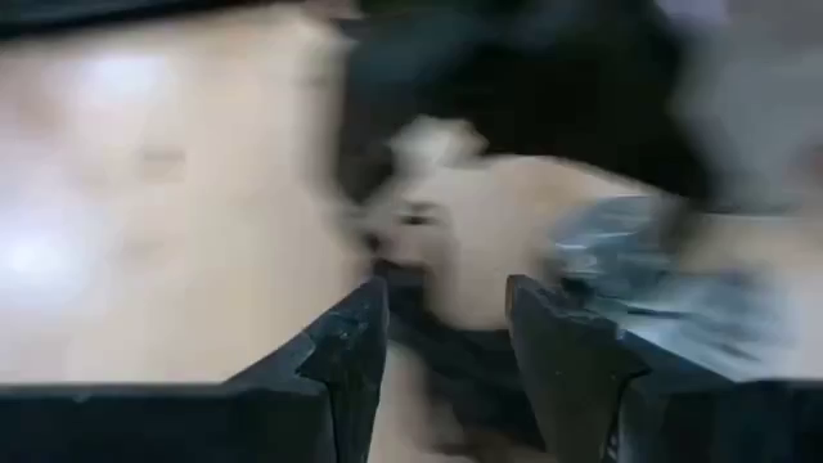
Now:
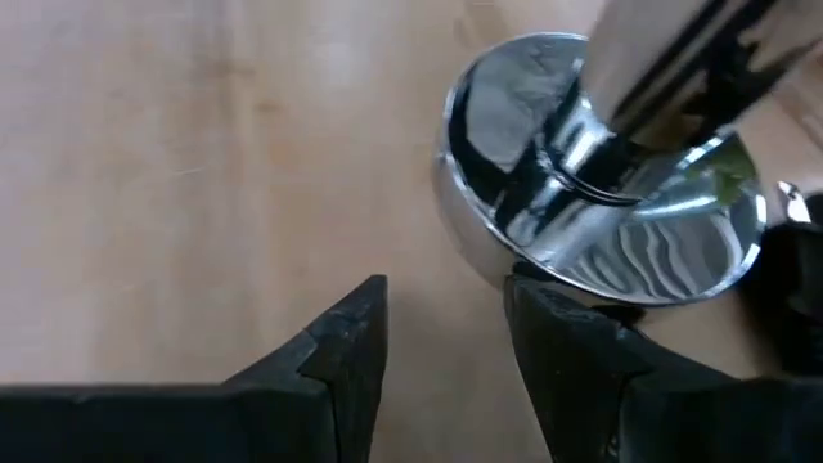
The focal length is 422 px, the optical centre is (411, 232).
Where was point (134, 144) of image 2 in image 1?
hidden
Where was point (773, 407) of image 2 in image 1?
on the gripper
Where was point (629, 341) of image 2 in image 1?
on the gripper
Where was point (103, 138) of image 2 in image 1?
hidden
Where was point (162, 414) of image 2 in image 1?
on the gripper
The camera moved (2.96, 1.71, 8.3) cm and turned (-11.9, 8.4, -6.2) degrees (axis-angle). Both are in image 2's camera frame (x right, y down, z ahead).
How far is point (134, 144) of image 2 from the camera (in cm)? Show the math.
In image 1: hidden, so can't triangulate
Estimated depth ≈ 11.3 cm
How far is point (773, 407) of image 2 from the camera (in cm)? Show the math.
In image 1: it moves with the camera, so can't triangulate
Estimated depth ≈ 3.7 cm
